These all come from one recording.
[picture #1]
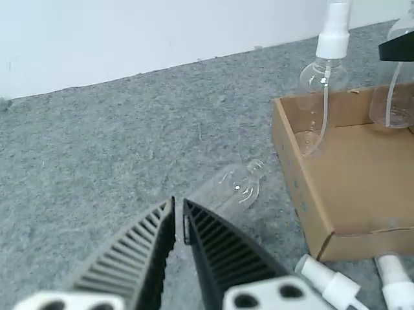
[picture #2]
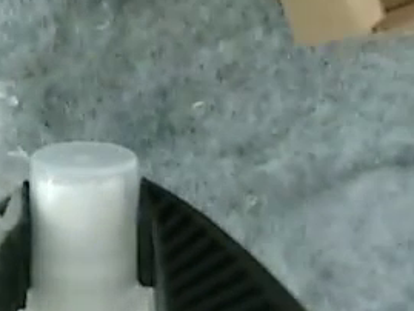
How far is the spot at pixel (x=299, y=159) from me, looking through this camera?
roughly 0.173 m
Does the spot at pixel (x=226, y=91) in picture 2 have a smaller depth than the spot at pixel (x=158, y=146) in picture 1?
yes
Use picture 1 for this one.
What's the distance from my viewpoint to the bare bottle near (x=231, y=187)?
roughly 0.264 m
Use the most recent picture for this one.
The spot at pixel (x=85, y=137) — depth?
roughly 0.169 m
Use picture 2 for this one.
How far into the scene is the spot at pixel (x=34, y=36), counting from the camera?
roughly 0.166 m
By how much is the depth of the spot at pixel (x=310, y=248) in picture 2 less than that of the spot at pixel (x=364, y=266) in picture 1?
0.036 m
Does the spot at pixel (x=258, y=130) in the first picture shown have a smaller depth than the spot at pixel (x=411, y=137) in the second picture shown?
no
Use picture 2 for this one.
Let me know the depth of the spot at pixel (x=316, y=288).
roughly 0.177 m
